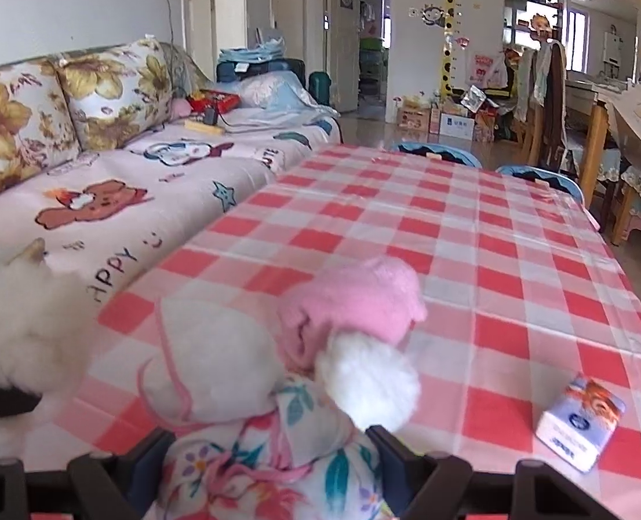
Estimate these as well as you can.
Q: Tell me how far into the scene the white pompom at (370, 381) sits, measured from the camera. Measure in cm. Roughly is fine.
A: 24 cm
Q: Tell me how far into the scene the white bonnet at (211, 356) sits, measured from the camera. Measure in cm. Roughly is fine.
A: 12 cm
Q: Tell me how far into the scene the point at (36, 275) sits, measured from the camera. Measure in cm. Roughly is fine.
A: 15 cm
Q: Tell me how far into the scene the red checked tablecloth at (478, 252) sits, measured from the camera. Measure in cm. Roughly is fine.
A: 52 cm
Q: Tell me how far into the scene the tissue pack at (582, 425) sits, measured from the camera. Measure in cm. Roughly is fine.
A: 23 cm
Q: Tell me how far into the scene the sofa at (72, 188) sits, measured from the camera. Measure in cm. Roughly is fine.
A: 96 cm
